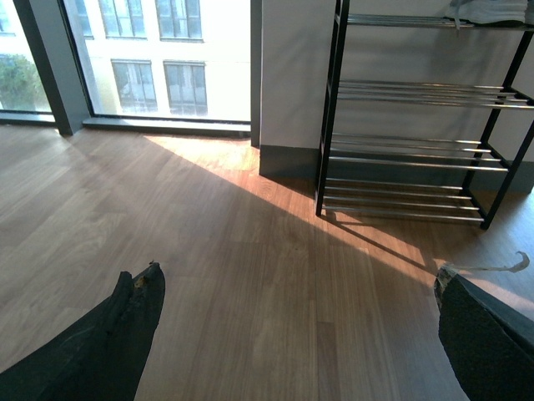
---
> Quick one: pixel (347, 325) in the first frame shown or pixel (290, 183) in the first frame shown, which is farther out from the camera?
pixel (290, 183) in the first frame shown
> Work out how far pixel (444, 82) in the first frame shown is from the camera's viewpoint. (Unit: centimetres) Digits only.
95.0
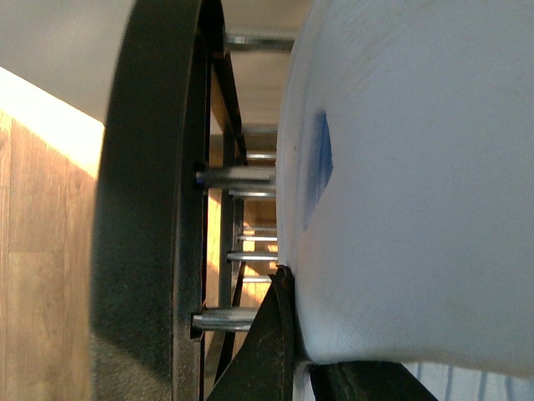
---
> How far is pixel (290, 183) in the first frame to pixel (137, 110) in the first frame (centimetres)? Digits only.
97.0
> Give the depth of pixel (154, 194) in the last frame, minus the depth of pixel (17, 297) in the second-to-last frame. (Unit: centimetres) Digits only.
-63.4
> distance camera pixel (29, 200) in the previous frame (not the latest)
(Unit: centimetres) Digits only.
105.8
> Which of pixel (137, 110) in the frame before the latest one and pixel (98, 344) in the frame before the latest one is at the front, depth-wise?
pixel (98, 344) in the frame before the latest one
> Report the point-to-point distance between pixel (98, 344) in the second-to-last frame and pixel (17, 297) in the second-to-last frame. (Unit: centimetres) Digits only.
85.7
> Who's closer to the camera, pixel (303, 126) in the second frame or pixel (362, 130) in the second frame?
pixel (362, 130) in the second frame
